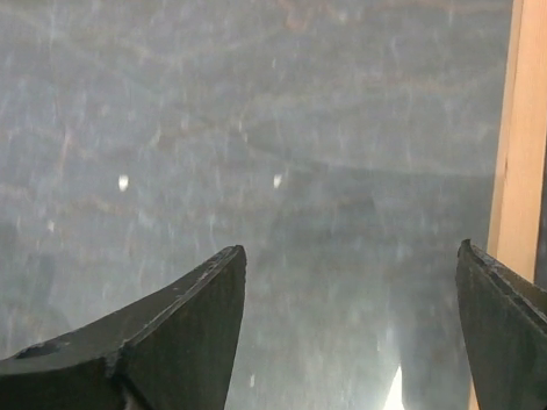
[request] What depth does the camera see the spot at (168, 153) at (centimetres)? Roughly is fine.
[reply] 29cm
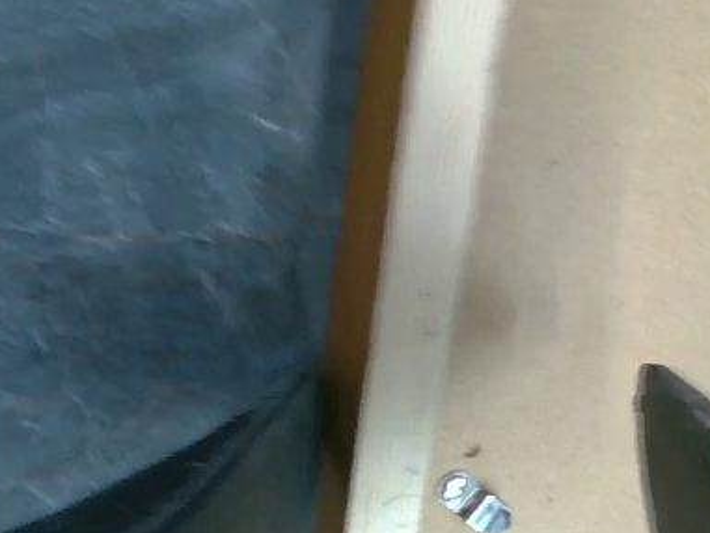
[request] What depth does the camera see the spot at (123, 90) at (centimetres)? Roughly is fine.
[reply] 13cm
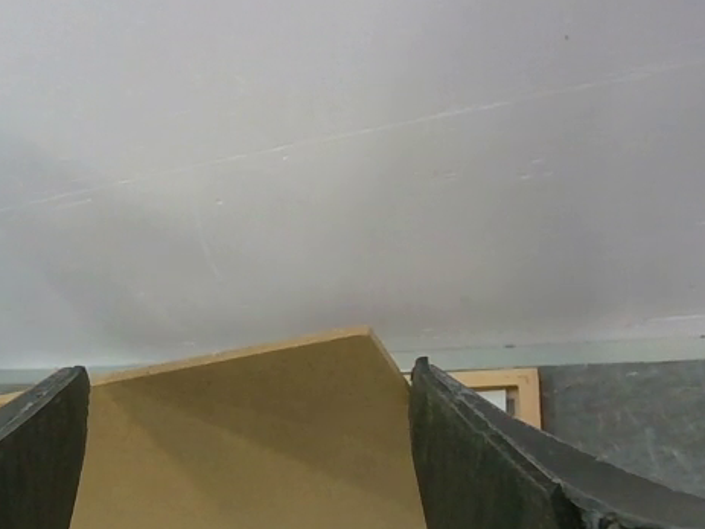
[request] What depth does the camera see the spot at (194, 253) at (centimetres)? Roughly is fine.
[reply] 55cm
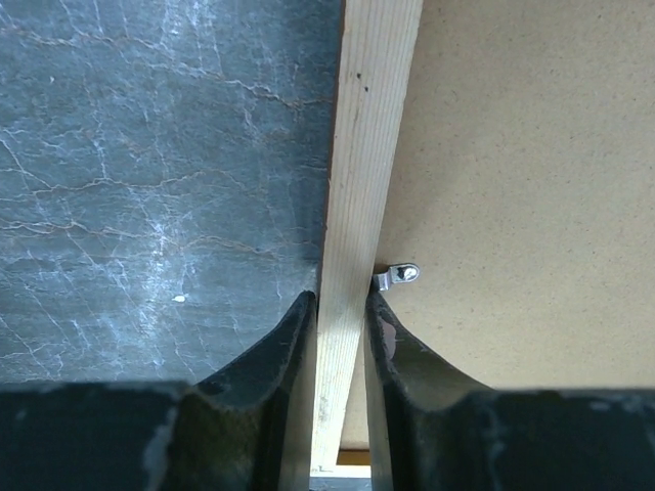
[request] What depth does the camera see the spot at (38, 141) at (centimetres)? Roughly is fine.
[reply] 12cm
